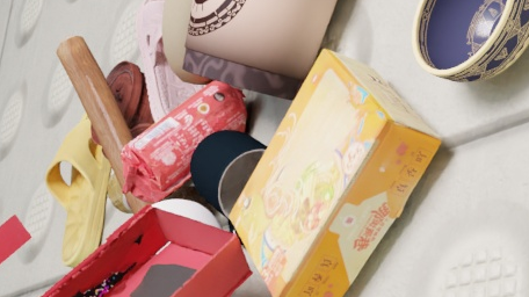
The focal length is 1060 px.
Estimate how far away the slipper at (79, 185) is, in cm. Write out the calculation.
Edge pixels: (86, 117), (68, 267)
Actual size across the view ~ 21.9 cm
Size in the image = sqrt((86 - 68)**2 + (267 - 117)**2) = 151 px
Depth = focal length * actual size / size in the image = 1060 * 21.9 / 151 = 153.7 cm
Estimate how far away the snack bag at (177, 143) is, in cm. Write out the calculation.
Edge pixels: (122, 187), (244, 95)
Actual size across the view ~ 17.3 cm
Size in the image = sqrt((244 - 122)**2 + (187 - 95)**2) = 153 px
Depth = focal length * actual size / size in the image = 1060 * 17.3 / 153 = 119.9 cm
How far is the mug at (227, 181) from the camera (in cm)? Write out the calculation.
Edge pixels: (247, 133), (207, 206)
Actual size across the view ~ 9.0 cm
Size in the image = sqrt((247 - 207)**2 + (206 - 133)**2) = 83 px
Depth = focal length * actual size / size in the image = 1060 * 9.0 / 83 = 114.9 cm
